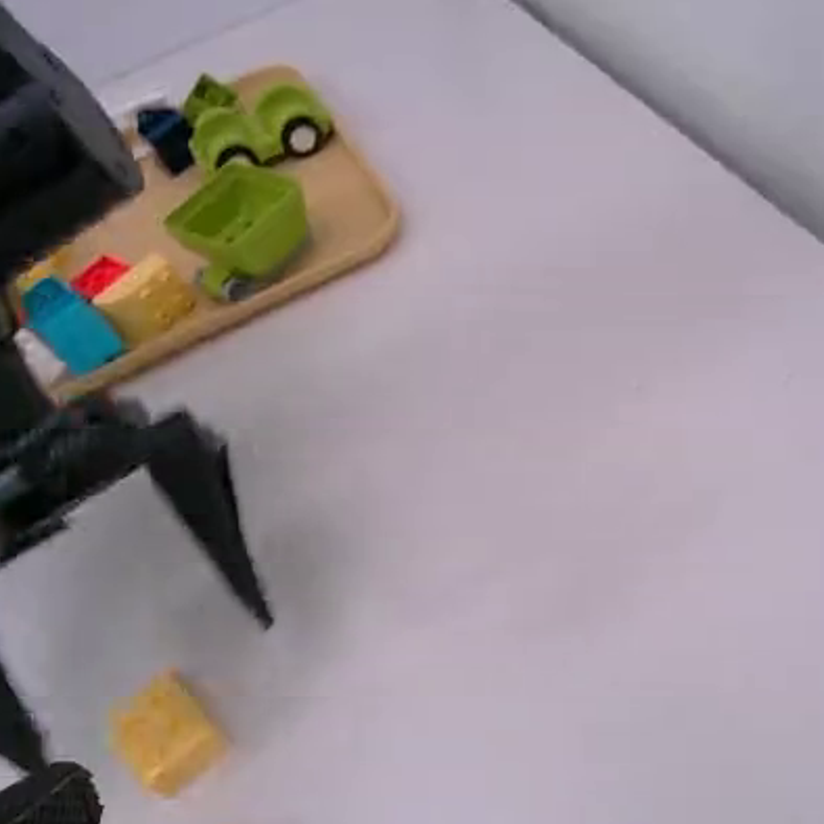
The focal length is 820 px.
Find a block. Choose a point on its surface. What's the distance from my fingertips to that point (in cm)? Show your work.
Where the fingertips would meet: at (493, 806), depth ≈ 9.5 cm
Block: at (166, 737), depth ≈ 32.5 cm
Ahead = object depth − fingertip depth = 32.5 − 9.5 = 23.0 cm
Right of the fingertips ≈ -12.9 cm
Down from the fingertips ≈ 5.7 cm
Distance = √(ahead² + right² + down²) = √(23.0² + (-12.9)² + 5.7²) = 27.0 cm
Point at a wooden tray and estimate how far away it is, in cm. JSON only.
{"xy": [352, 212], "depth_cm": 52.6}
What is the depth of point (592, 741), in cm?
31.1
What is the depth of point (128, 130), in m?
0.603
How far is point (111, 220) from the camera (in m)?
0.579
